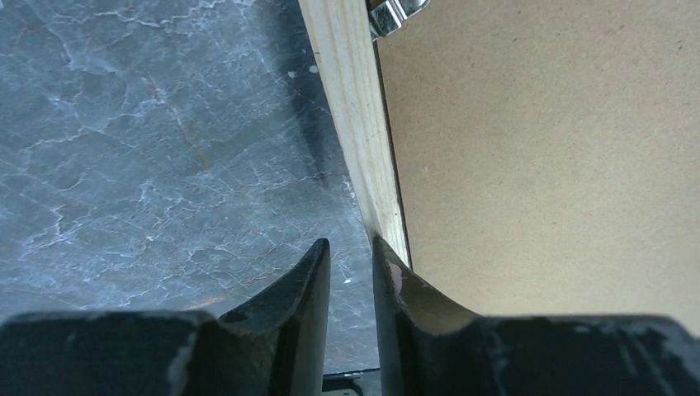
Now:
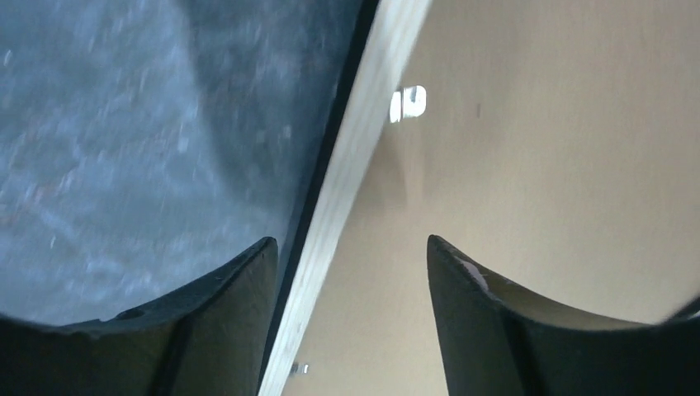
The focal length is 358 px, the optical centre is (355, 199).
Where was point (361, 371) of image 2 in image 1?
[459, 271]
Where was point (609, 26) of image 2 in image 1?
out of view
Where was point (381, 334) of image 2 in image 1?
[500, 215]
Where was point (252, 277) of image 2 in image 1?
on the gripper
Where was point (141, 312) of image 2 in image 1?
on the gripper
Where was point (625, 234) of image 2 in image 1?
out of view
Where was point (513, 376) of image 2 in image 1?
on the gripper
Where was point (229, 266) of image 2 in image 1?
on the gripper
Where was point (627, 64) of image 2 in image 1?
out of view
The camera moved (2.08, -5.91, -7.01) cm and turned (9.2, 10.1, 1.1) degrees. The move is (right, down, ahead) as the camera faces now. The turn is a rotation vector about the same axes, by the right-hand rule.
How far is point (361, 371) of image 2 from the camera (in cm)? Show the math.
In image 1: (459, 271)
Lens distortion: small
Corrected for the turn = (459, 271) rotated by (-9.2, -10.1, -1.1) degrees = (398, 328)
Disparity in y = 328 - 371 = -43 px
Pixels from centre = 328 - 199 = 129 px
Depth = (focal length * move down - pixels from centre * move ahead) / disparity = (358 * (-5.91) - 129 * (-7.01)) / (-43) = (-2115.78 - (-904.29)) / (-43) = -1211.49 / (-43) = 28.2 cm
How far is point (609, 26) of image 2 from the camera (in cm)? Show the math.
In image 1: out of view, so can't triangulate
Depth by eye ≈ 13.6 cm
